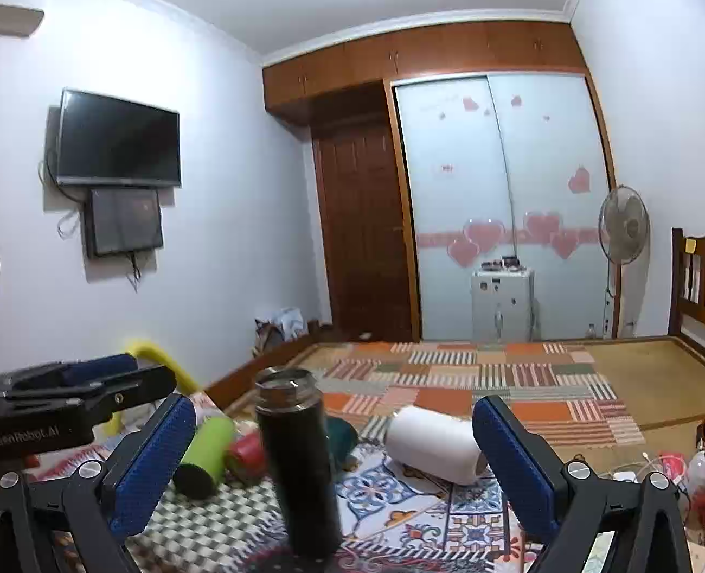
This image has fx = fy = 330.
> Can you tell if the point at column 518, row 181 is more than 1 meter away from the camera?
Yes
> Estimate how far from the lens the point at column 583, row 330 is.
1.97 meters or so.
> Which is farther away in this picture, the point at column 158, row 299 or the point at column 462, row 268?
It would be the point at column 462, row 268.
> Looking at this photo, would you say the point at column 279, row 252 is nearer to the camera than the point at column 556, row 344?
No
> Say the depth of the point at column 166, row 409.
It's 0.09 meters away.
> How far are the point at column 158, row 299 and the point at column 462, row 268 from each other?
approx 1.91 meters
